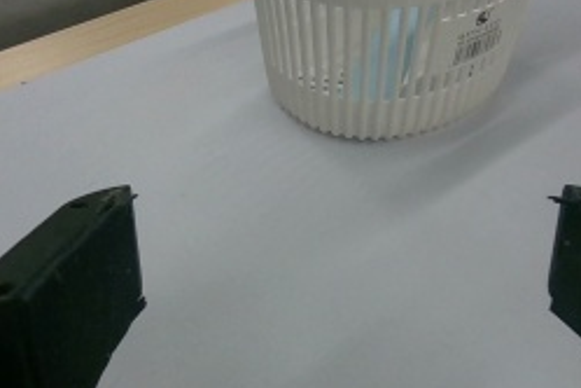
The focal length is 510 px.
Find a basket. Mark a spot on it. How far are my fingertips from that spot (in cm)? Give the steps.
Where the fingertips would meet: pixel (349, 209), depth ≈ 11.4 cm
Basket: pixel (395, 36), depth ≈ 22.7 cm
Ahead = object depth − fingertip depth = 22.7 − 11.4 = 11.3 cm
Right of the fingertips ≈ 3.1 cm
Down from the fingertips ≈ -7.0 cm
Distance = √(ahead² + right² + down²) = √(11.3² + 3.1² + (-7.0)²) = 13.6 cm
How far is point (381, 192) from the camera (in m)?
0.258
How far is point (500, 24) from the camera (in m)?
0.246
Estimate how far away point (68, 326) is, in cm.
7.3
